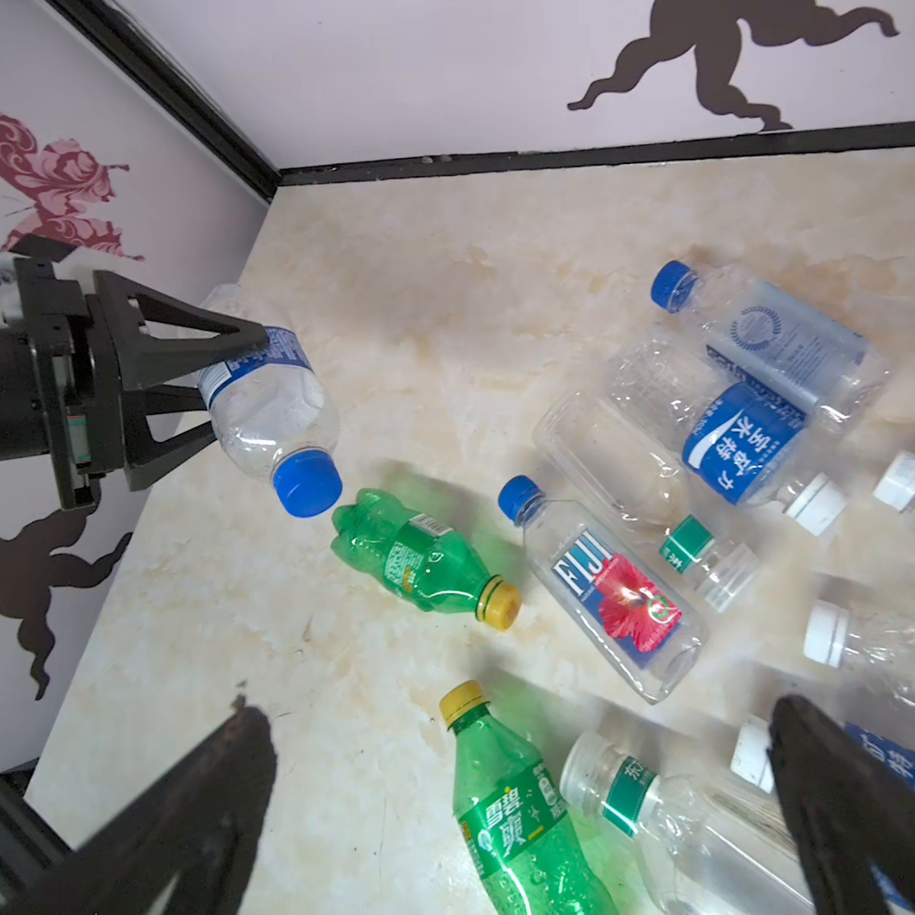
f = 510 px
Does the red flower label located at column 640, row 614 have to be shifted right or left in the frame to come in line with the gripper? left
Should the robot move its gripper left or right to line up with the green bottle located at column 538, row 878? right
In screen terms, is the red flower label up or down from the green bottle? up
